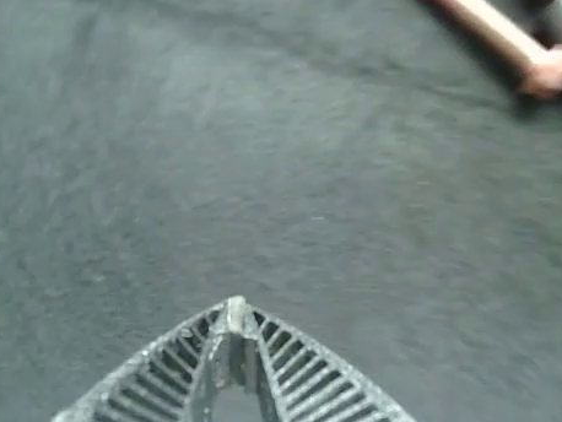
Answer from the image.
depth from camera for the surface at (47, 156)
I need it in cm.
17.9
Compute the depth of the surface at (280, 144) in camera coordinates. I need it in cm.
19.0
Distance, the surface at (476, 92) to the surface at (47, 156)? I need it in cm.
15.0
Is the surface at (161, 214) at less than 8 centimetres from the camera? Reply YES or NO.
NO.
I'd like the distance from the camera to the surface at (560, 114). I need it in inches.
8.2
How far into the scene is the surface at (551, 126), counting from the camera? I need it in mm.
205
